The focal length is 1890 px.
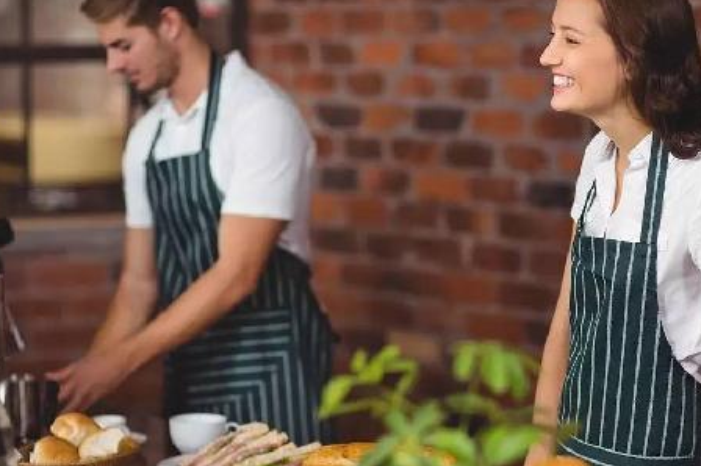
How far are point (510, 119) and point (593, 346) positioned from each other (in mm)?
1780

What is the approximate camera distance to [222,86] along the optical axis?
3732mm

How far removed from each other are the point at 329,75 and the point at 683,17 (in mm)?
2393

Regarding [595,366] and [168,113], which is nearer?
[595,366]

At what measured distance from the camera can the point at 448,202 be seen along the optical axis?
4701 mm

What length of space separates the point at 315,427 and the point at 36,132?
1986 mm

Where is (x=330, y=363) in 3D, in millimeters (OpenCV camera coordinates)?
(-40, 267, 3856)

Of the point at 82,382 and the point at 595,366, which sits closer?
the point at 595,366

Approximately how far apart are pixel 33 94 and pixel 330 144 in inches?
35.8

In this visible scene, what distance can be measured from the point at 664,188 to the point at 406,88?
216cm

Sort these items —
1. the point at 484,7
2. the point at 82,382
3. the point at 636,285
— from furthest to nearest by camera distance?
the point at 484,7 > the point at 82,382 > the point at 636,285

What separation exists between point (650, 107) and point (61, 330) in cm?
275

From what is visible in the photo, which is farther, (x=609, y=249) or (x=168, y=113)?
(x=168, y=113)

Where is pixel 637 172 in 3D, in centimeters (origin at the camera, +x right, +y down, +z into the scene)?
(41, -9, 272)

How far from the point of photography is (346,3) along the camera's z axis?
4933 mm

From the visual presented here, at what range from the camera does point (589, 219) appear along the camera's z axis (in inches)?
112

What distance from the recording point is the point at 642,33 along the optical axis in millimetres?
2662

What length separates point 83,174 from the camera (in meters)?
5.36

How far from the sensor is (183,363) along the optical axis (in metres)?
3.78

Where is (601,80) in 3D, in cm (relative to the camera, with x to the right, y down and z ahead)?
(36, -22, 267)

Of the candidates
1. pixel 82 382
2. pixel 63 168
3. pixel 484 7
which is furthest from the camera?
pixel 63 168

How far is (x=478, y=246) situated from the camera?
4624 millimetres

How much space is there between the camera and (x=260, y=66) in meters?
5.20
